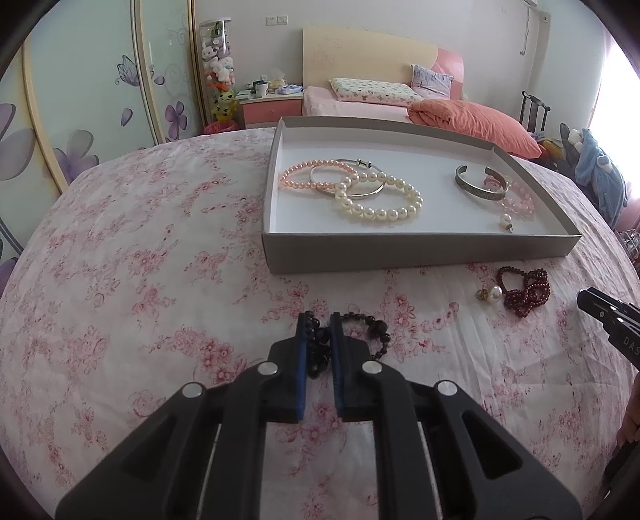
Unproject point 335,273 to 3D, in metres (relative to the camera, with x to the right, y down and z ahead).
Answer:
(0.010, 0.008, 0.156)

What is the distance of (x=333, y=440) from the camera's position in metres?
0.093

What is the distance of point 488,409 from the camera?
0.096 metres

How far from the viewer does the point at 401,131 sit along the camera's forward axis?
0.275m

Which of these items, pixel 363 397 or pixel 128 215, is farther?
pixel 128 215

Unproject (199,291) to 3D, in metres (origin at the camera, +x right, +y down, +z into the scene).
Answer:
(-0.076, 0.020, 0.143)

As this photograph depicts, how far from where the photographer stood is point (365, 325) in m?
0.133

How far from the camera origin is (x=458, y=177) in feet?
0.756

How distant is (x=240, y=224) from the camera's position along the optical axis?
0.183 metres

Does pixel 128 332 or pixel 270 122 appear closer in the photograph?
pixel 128 332

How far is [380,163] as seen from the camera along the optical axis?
248 mm

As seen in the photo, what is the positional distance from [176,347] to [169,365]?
0.012 metres

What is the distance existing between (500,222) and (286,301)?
0.221 metres

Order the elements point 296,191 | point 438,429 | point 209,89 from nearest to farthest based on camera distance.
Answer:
point 438,429 → point 296,191 → point 209,89

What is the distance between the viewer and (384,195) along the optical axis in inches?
8.30

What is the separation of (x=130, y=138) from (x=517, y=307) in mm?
1449

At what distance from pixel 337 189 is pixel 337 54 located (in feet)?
6.643
